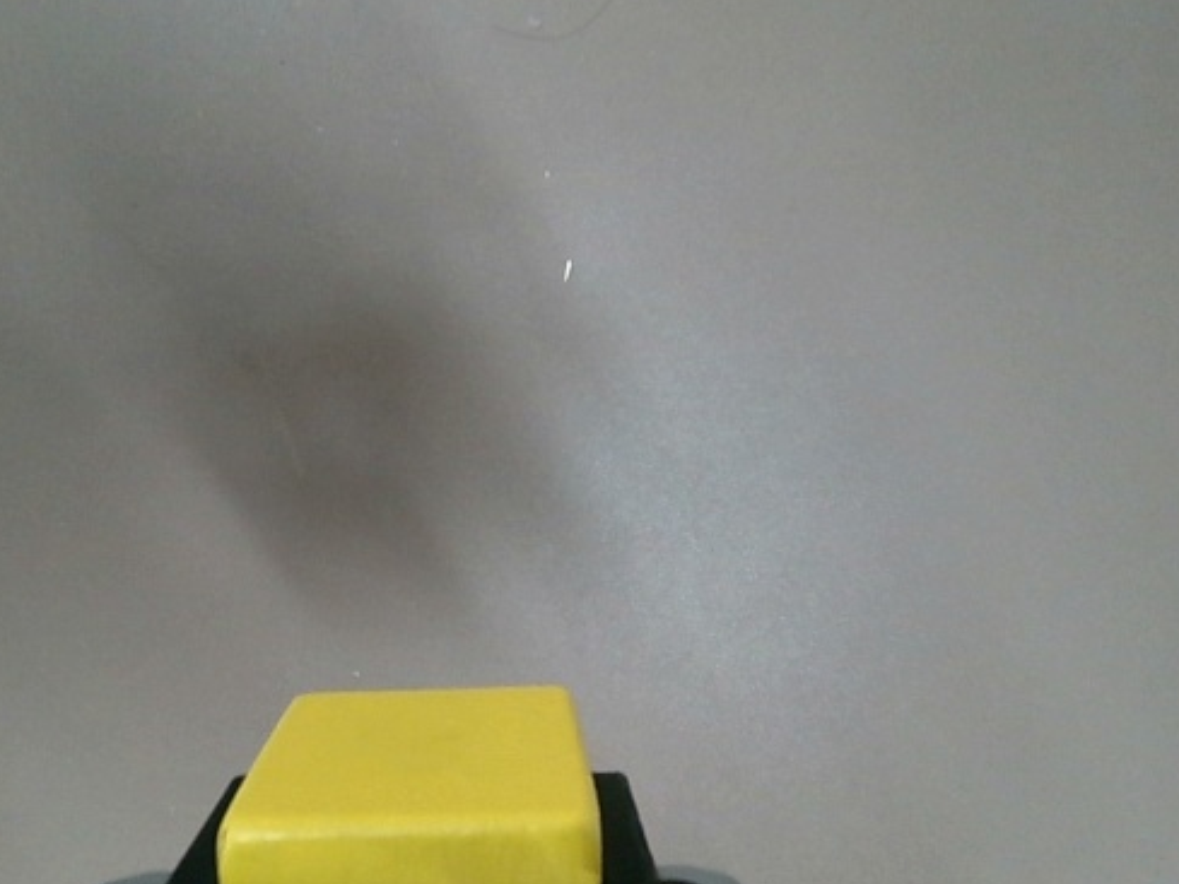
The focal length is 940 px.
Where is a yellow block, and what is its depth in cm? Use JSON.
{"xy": [413, 841], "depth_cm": 11.8}
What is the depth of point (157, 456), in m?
0.305
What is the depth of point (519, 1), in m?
0.284
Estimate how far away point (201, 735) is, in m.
0.317
